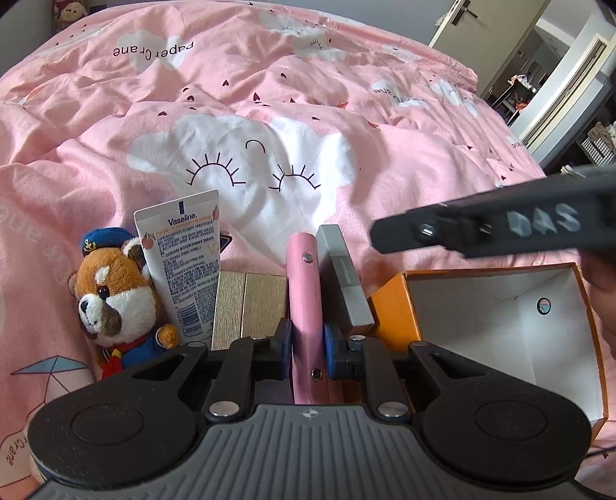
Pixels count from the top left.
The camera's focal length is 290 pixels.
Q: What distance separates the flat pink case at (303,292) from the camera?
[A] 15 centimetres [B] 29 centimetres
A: [A] 15 centimetres
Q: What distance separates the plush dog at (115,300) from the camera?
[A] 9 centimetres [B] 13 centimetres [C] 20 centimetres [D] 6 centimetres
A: [B] 13 centimetres
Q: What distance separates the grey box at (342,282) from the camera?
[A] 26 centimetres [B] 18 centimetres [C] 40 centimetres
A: [B] 18 centimetres
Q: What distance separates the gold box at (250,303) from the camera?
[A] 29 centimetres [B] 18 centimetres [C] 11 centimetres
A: [B] 18 centimetres
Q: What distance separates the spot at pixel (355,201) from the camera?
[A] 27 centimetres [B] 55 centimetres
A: [A] 27 centimetres
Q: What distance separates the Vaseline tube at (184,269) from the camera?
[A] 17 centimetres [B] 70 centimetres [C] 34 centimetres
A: [A] 17 centimetres
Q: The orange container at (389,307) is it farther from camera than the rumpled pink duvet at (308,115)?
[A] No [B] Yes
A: [A] No
